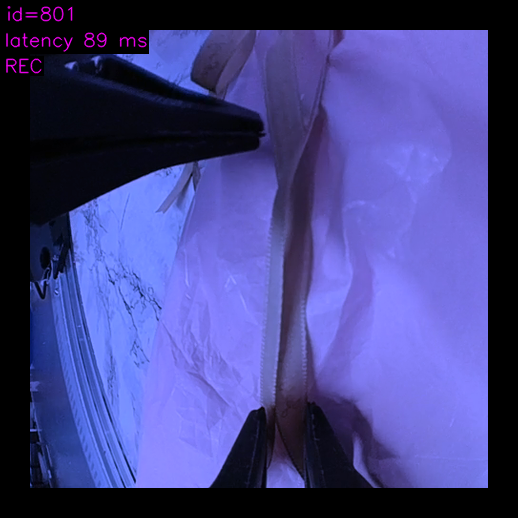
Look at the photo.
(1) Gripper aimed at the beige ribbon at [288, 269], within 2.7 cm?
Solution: No.
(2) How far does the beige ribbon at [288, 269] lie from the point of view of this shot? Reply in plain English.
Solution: The range from the camera to the beige ribbon at [288, 269] is 9.2 cm.
